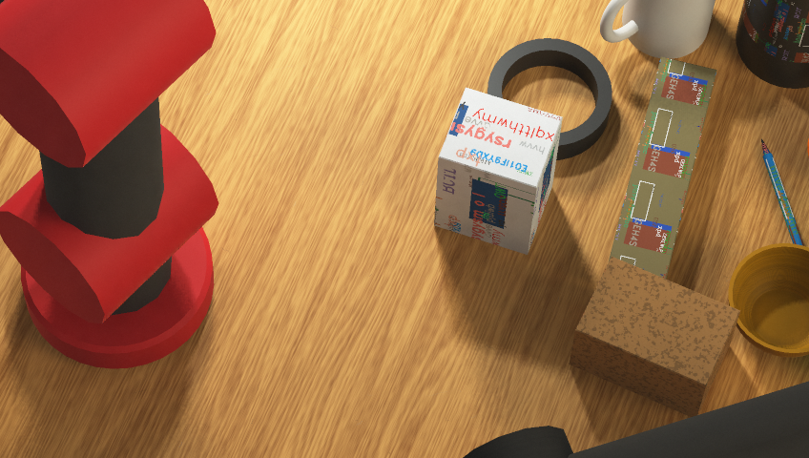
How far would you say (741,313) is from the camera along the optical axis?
1.949m

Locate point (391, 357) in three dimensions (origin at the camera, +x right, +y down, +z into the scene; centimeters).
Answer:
(-1.0, 9.7, 194.0)

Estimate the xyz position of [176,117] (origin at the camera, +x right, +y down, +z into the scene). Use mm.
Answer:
(-180, -88, 2032)

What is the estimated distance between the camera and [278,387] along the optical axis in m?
1.926

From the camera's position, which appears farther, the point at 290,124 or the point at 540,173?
the point at 290,124

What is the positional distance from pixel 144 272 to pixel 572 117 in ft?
1.303

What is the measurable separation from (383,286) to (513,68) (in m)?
0.213

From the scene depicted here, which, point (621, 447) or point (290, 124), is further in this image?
point (290, 124)

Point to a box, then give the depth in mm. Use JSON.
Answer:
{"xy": [663, 166], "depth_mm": 1979}

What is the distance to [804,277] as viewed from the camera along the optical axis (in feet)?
6.436

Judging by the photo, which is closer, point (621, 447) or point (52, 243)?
point (621, 447)

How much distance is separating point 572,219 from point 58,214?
1.391ft

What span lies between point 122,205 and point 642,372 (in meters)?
0.410

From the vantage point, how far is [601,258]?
1.982m

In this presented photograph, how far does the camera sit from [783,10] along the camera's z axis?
77.35 inches

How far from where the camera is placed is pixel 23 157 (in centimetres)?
201.3

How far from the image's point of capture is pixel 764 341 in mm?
1946

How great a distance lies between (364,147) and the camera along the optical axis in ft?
6.637
